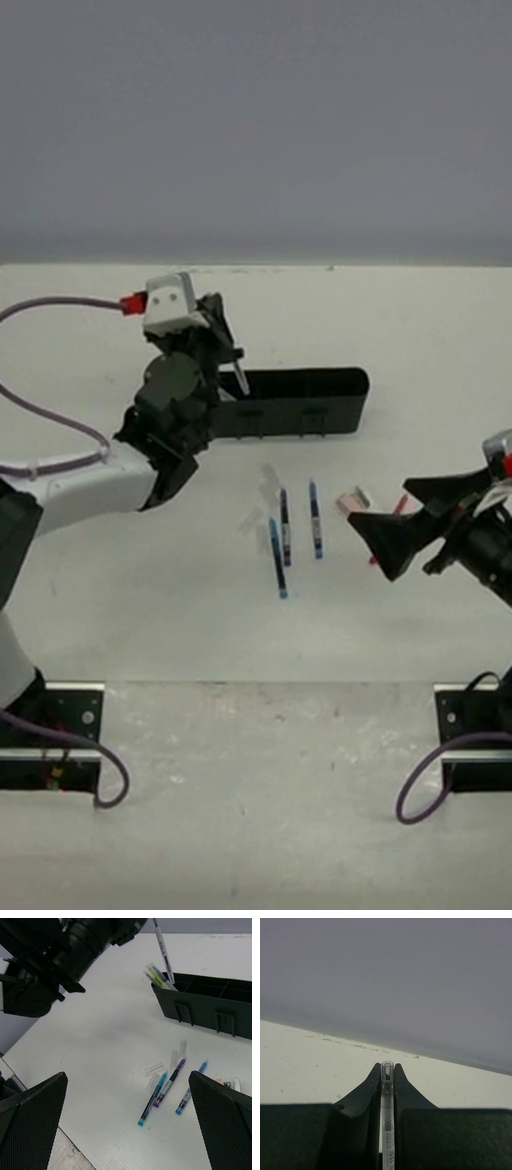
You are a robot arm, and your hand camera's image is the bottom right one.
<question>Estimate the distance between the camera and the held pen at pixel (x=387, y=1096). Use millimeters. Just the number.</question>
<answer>131</answer>
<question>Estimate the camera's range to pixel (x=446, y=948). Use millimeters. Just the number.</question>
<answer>394</answer>
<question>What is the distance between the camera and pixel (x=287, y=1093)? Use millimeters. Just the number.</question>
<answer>364</answer>
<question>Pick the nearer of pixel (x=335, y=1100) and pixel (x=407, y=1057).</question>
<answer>pixel (x=335, y=1100)</answer>
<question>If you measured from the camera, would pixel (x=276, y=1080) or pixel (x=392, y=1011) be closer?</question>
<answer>pixel (x=276, y=1080)</answer>
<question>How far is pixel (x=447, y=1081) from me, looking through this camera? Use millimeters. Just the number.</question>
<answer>513</answer>
